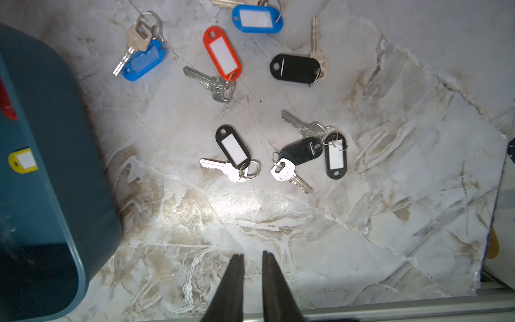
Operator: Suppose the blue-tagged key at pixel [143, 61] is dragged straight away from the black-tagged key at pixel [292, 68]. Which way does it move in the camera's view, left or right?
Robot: Left.
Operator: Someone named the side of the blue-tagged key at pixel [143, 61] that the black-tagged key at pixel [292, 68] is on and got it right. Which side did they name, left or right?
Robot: Right.
